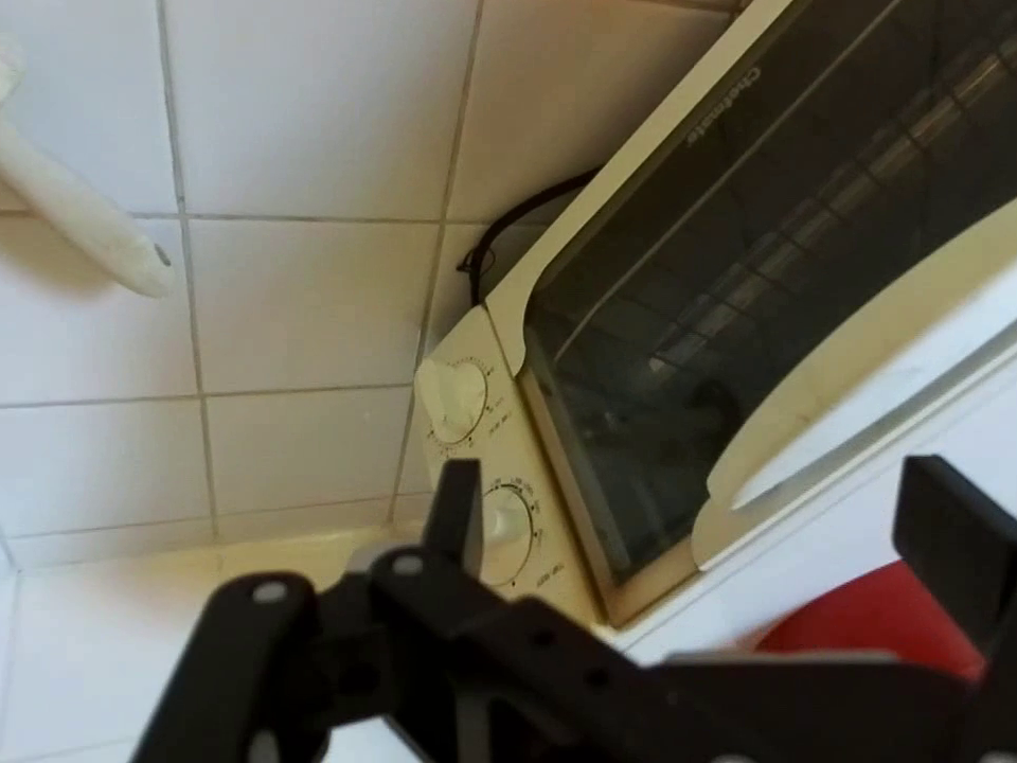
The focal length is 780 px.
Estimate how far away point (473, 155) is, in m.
0.35
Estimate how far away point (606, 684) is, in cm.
8.4
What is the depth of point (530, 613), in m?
0.10
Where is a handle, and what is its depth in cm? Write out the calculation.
Pixel: (63, 199)
Endpoints: (57, 229), (91, 188)
Span in the image = sqrt((91 - 57)^2 + (229 - 188)^2) = 53 px
Real span ≈ 1.8 cm
Depth = focal length * real span / span in the image = 780 * 1.8 / 53 = 26.5 cm
